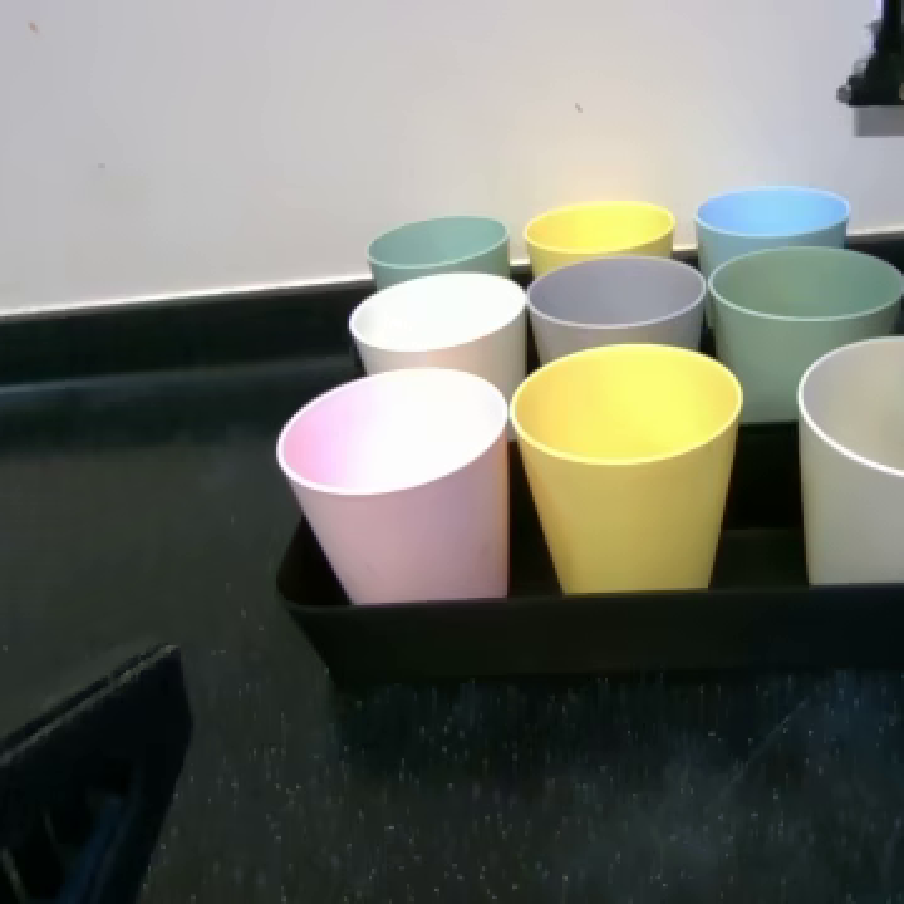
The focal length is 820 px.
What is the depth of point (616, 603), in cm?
26.2
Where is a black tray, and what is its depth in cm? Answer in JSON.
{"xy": [762, 624], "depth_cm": 26.6}
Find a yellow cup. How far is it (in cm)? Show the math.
Position in the image: (624, 413)
Opposite edges: (626, 345), (626, 588)
Span in pixels = 588 - 345 = 243 px
Physical span ≈ 8.8 cm
Depth = focal length × physical span / span in pixels = 820 × 8.8 / 243 = 29.7 cm
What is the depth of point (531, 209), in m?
0.46
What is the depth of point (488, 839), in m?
0.24
